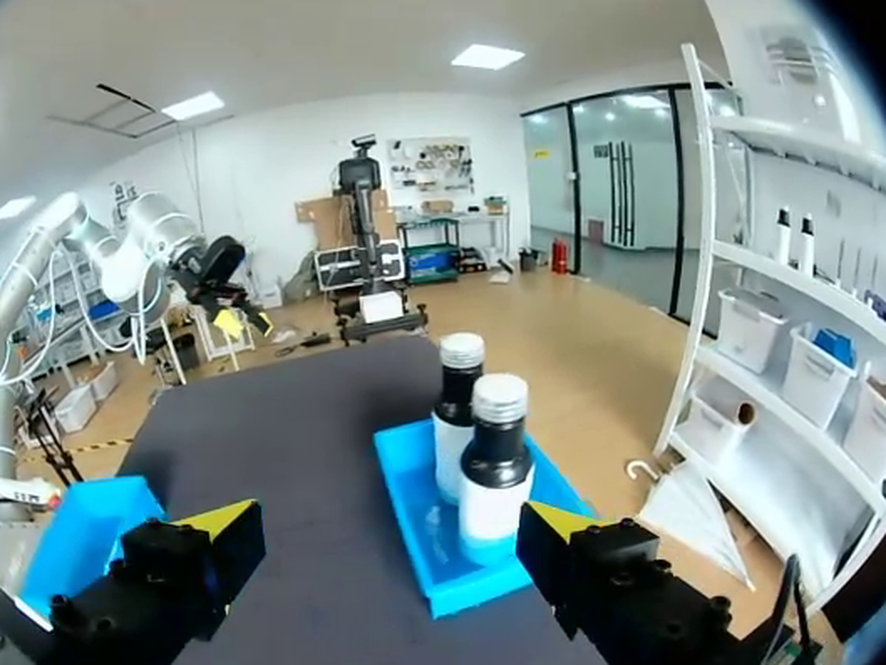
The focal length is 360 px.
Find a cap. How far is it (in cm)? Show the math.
Location: (501, 394)
Edges: (473, 398), (526, 398)
Apparent size = 526 - 473 = 53 px
True size ≈ 3.9 cm
Depth = focal length * true size / apparent size = 360 * 3.9 / 53 = 26.5 cm
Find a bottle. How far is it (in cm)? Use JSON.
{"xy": [498, 461], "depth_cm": 26.0}
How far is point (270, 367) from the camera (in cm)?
77.7
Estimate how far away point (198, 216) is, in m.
3.39
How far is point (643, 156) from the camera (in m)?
2.35
